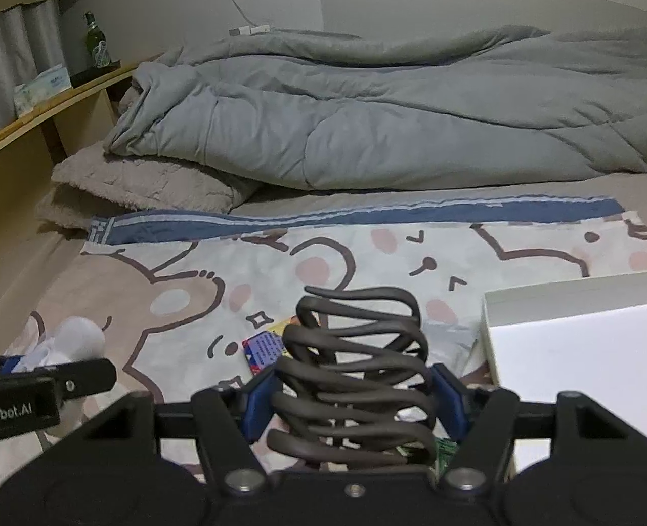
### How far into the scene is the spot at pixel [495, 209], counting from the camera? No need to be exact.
roughly 55 cm

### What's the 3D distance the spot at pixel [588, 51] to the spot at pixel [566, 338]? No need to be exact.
roughly 85 cm

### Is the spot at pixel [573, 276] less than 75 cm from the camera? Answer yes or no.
yes

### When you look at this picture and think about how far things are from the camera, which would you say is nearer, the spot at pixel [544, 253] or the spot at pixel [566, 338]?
the spot at pixel [566, 338]

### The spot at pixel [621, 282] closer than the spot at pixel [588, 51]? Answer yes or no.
yes

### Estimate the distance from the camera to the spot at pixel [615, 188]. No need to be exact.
roughly 55 cm

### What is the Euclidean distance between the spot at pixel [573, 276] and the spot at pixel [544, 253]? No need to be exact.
roughly 5 cm

